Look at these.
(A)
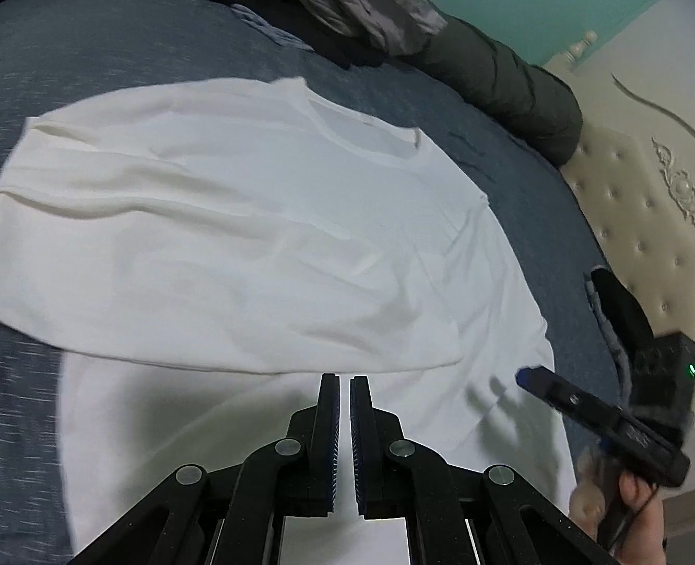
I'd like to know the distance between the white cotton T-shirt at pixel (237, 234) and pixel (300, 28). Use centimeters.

The white cotton T-shirt at pixel (237, 234) and pixel (300, 28) are 44.5 cm apart.

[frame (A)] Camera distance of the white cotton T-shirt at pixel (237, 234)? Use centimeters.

The distance from the camera to the white cotton T-shirt at pixel (237, 234) is 19.6 cm.

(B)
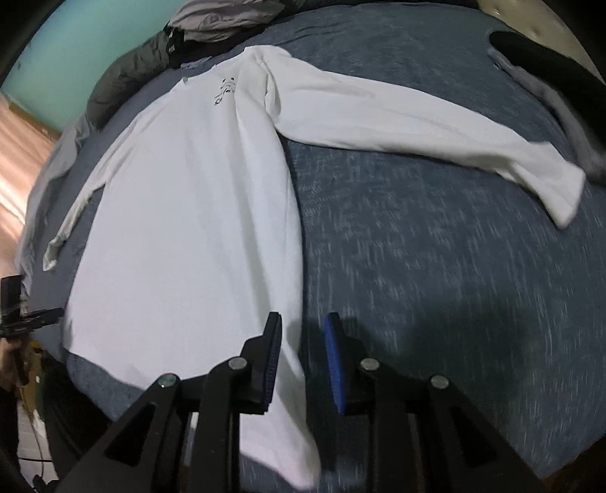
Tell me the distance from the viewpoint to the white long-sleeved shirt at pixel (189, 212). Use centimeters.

Looking through the camera, the white long-sleeved shirt at pixel (189, 212) is about 22.0 cm away.

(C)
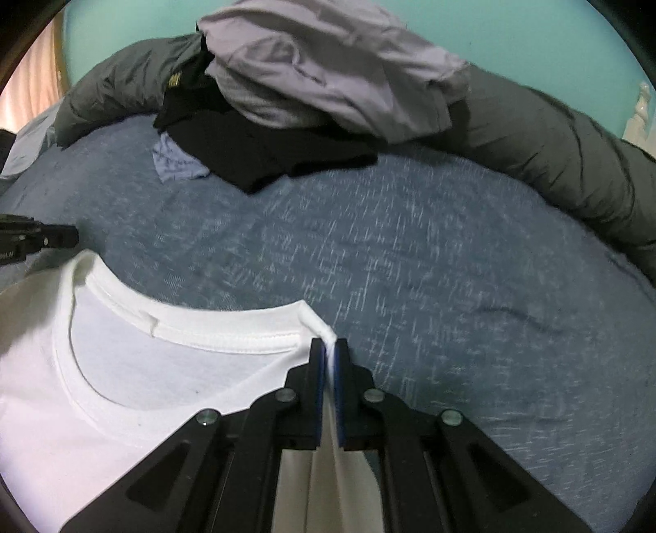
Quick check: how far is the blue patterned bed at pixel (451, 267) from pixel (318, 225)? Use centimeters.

The distance from the blue patterned bed at pixel (451, 267) to pixel (318, 225) is 10.8 cm.

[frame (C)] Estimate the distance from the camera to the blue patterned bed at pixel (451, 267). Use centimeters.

Along the camera's viewing axis, the blue patterned bed at pixel (451, 267) is 17.6 cm out.

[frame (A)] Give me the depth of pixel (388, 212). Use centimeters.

By my estimate, pixel (388, 212) is 29.7 cm from the camera.

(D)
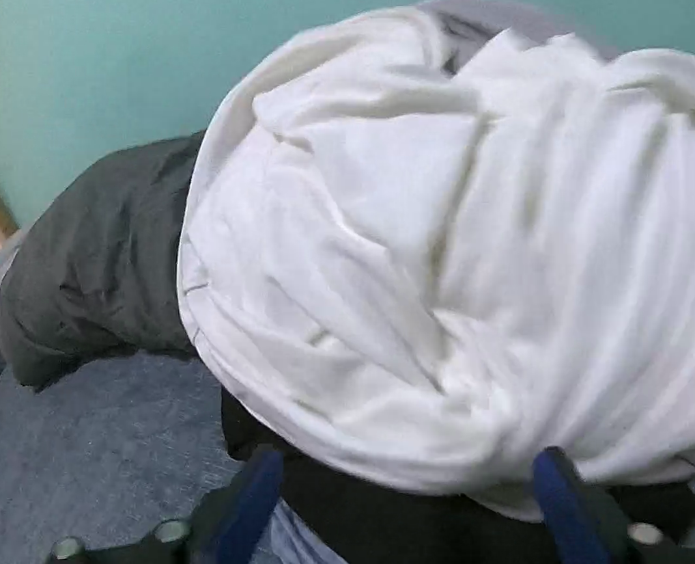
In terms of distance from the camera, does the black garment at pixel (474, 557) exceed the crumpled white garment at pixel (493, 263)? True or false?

True

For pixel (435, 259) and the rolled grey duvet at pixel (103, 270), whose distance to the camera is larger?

Seen from the camera, of pixel (435, 259) and the rolled grey duvet at pixel (103, 270) the further one is the rolled grey duvet at pixel (103, 270).

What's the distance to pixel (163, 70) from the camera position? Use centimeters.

The range from the camera to pixel (163, 70) is 65.1 cm.

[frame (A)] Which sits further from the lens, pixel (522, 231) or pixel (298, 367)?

For pixel (298, 367) versus pixel (522, 231), the deeper object is pixel (522, 231).

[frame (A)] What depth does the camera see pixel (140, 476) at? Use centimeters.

The scene depth at pixel (140, 476) is 11.3 cm.

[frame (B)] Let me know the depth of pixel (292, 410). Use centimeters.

Relative to the camera, pixel (292, 410) sits at a depth of 12.3 cm.

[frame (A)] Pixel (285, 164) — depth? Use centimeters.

From the lens, pixel (285, 164) is about 24.9 cm away.

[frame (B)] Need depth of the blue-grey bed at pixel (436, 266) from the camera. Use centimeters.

The blue-grey bed at pixel (436, 266) sits 13.1 cm from the camera.

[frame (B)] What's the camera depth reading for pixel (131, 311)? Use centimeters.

The camera is separated from pixel (131, 311) by 20.6 cm.

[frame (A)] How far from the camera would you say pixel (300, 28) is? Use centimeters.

The z-distance from the camera to pixel (300, 28) is 41.0 cm.

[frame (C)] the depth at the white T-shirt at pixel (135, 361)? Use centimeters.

The white T-shirt at pixel (135, 361) lies at roughly 11.1 cm from the camera.

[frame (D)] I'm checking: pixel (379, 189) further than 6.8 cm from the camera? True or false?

True

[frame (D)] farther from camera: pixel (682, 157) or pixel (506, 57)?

Of pixel (682, 157) and pixel (506, 57), the more remote from the camera is pixel (506, 57).

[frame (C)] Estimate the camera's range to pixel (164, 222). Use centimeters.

Pixel (164, 222) lies at roughly 18.1 cm from the camera.

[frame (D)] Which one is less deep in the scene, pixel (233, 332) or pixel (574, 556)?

Of pixel (233, 332) and pixel (574, 556), the camera is closer to pixel (574, 556).

